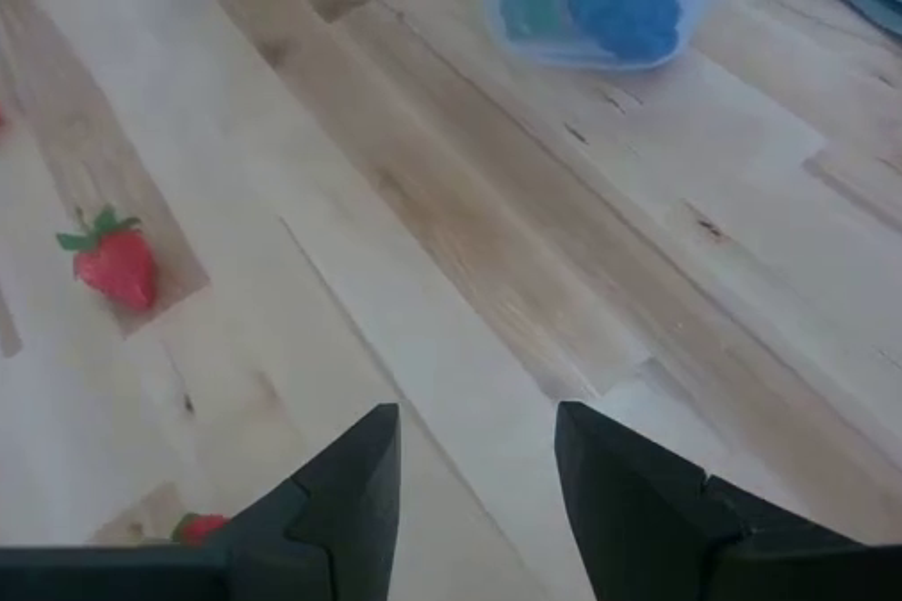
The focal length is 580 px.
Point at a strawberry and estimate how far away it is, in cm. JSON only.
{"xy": [114, 268], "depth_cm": 25.2}
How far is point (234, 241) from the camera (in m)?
0.278
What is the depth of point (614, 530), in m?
0.080
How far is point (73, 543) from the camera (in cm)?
22.5
